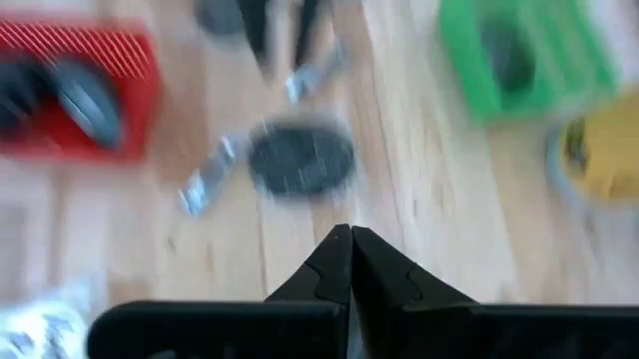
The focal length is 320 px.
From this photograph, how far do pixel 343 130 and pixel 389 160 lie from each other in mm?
51

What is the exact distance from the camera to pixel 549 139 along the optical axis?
1.024 feet

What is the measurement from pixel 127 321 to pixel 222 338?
1.1 centimetres

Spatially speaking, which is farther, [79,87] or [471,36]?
[471,36]

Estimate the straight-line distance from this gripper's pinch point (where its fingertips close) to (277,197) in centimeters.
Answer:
18.5

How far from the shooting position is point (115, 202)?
0.279 metres

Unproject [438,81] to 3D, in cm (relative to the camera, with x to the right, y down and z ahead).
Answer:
(12.0, -10.1, 32.6)

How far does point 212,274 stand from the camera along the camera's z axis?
26.9 cm

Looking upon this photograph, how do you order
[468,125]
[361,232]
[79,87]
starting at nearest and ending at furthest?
1. [361,232]
2. [79,87]
3. [468,125]

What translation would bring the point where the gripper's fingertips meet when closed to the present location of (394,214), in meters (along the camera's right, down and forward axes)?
(0.057, 0.012, 0.182)

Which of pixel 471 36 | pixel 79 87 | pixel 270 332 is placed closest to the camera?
pixel 270 332

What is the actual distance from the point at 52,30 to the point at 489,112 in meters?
0.372

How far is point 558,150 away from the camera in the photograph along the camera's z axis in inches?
11.56

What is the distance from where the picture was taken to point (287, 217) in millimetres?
285

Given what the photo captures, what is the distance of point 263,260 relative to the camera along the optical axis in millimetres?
275

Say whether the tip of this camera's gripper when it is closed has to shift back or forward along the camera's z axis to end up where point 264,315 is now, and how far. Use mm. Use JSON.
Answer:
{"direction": "back", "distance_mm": 74}

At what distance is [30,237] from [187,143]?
0.148 meters

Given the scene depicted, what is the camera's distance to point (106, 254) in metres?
0.268

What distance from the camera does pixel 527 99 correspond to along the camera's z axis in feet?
1.031

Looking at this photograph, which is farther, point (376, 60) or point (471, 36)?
point (376, 60)

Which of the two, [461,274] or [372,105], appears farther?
[372,105]

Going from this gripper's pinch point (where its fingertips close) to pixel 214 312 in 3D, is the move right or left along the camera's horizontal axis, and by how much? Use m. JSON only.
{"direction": "left", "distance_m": 0.022}

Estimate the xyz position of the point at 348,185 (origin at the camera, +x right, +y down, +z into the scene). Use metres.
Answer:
(0.027, 0.005, 0.294)

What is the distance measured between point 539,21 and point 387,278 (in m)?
0.377

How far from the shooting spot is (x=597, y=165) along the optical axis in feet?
0.849

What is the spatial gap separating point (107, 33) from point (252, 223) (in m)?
0.196

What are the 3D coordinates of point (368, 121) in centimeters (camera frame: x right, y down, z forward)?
(4.7, -5.7, 31.1)
